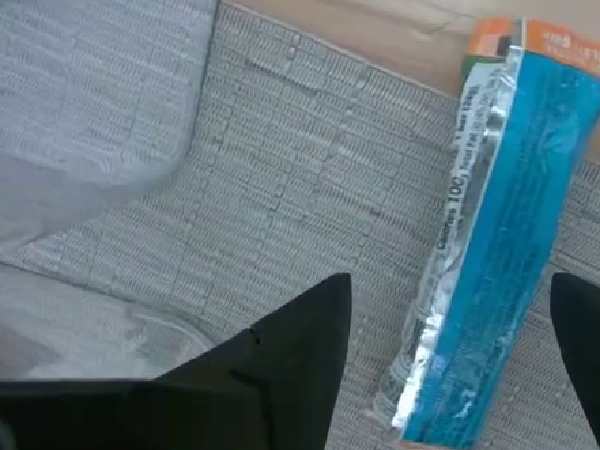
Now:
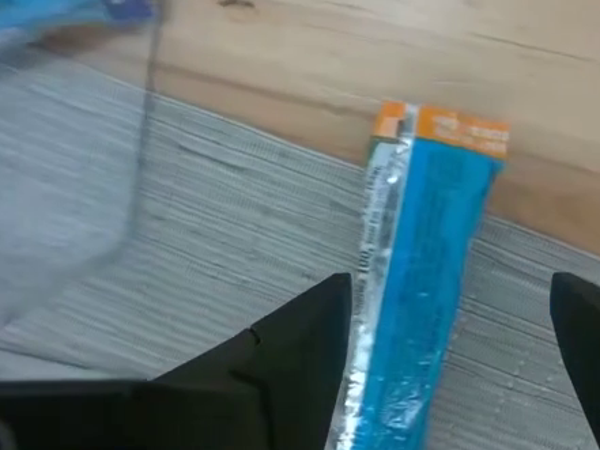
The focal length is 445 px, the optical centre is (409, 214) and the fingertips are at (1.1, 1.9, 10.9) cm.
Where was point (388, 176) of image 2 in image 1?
[489, 94]
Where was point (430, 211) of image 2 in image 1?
[538, 137]
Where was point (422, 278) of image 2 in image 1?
[518, 212]
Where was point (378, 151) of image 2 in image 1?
[475, 71]
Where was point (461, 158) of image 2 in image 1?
[573, 80]
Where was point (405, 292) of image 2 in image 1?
[497, 228]
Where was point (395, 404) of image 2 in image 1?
[469, 355]
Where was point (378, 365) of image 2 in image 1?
[458, 309]
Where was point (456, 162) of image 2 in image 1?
[567, 84]
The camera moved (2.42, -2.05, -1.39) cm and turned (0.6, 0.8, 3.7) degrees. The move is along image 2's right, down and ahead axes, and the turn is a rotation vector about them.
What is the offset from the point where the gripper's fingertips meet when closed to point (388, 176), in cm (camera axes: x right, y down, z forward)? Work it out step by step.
In image 1: (489, 94)
Lens distortion: small
Corrected for the turn = (489, 94) rotated by (-0.6, -0.8, -3.7) degrees = (475, 95)
Disparity in x = 475 - 388 = 87 px
Pixels from centre = 475 - 409 = 66 px
Depth = (focal length * move right - pixels from centre * move ahead) / disparity = (445 * 2.42 - 66 * (-1.39)) / 87 = (1076.9 - (-91.74)) / 87 = 1168.64 / 87 = 13.4 cm
Right of the camera = (x - centre x) * depth / focal length = (388 - 409) * 13.4 / 445 = -0.6 cm
Down from the camera = (y - centre y) * depth / focal length = (176 - 214) * 13.4 / 445 = -1.1 cm
Offset = (right, down, depth) - fingertips = (-0.6, -1.1, 13.4) - (1.1, 1.9, 10.9) = (-1.7, -3.0, 2.5) cm
Between the fingers? no
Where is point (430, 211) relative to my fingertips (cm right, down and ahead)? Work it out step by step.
In image 1: (538, 137)
Lens distortion: small
Corrected for the turn = (538, 137) rotated by (-0.6, -0.8, -3.7) degrees = (526, 134)
Disparity in x = 526 - 430 = 96 px
Pixels from centre = 526 - 409 = 117 px
Depth = (focal length * move right - pixels from centre * move ahead) / disparity = (445 * 2.42 - 117 * (-1.39)) / 96 = (1076.9 - (-162.63)) / 96 = 1239.53 / 96 = 12.9 cm
Right of the camera = (x - centre x) * depth / focal length = (430 - 409) * 12.9 / 445 = 0.6 cm
Down from the camera = (y - centre y) * depth / focal length = (211 - 214) * 12.9 / 445 = -0.1 cm
Offset = (right, down, depth) - fingertips = (0.6, -0.1, 12.9) - (1.1, 1.9, 10.9) = (-0.5, -2.0, 2.0) cm
Between the fingers? no
